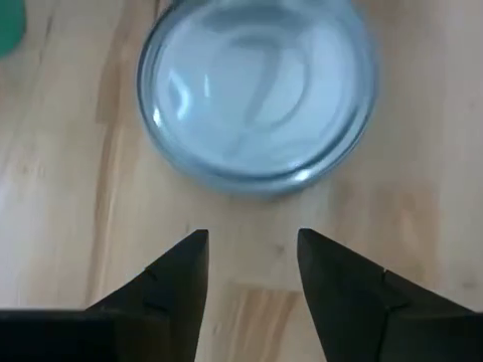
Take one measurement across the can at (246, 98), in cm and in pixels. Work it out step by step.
Real size ≈ 8.7 cm
Edge pixels: (137, 98), (375, 98)
Size in the image = 375 - 137 = 238 px
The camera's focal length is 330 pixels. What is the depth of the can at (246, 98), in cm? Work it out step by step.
Depth = focal length · real size / size in the image = 330 · 8.7 / 238 = 12.1 cm
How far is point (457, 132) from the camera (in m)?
0.138
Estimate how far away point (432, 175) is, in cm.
13.6
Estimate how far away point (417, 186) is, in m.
0.136
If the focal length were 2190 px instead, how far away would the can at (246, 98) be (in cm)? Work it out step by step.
Depth = focal length · real size / size in the image = 2190 · 8.7 / 238 = 80.1 cm
